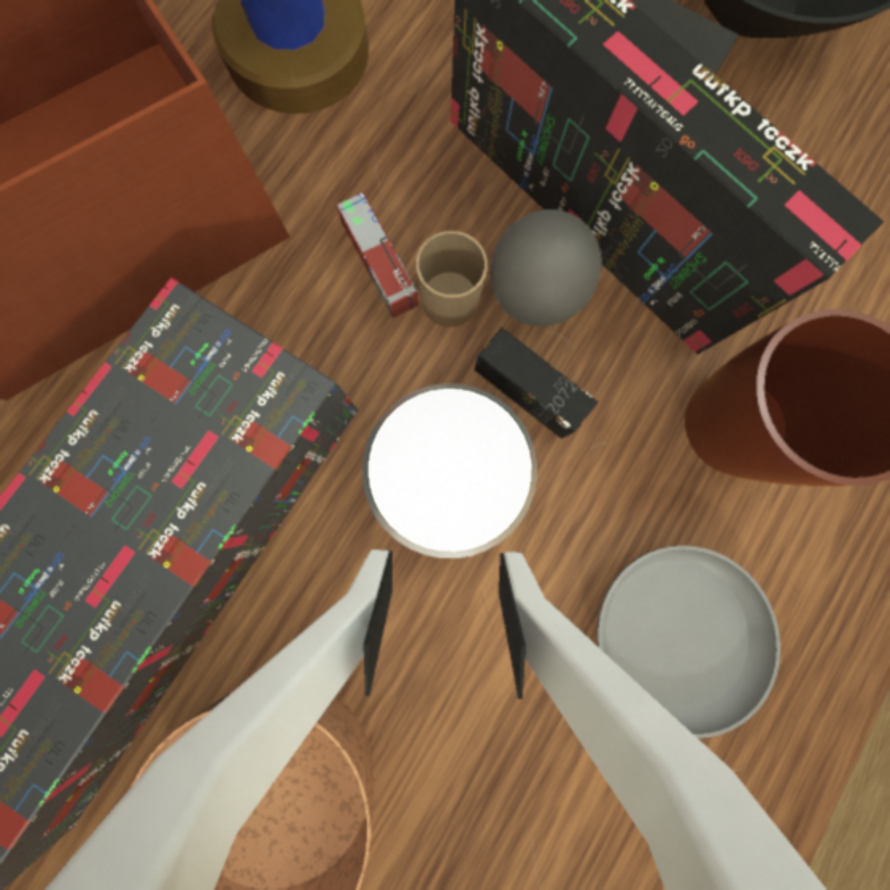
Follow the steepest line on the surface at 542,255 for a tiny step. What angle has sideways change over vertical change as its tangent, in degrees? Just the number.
69
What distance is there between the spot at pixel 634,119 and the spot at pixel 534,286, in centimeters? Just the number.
7.5
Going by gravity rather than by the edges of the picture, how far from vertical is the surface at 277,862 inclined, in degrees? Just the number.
90
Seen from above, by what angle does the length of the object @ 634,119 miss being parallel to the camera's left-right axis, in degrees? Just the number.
46
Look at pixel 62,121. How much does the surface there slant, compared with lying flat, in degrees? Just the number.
0
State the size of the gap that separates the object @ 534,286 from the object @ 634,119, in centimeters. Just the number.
1.6
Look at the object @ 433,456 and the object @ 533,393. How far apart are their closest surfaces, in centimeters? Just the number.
1.2
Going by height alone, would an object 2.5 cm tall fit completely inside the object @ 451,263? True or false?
True
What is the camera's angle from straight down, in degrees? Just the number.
8
